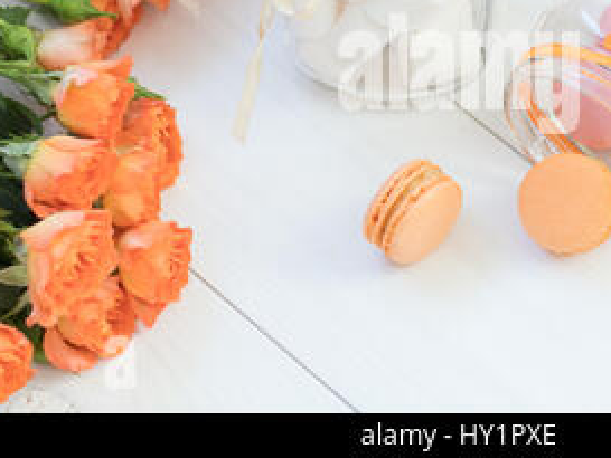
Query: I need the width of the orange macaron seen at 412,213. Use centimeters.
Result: 4.2
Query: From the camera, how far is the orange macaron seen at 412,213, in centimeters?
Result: 86.8
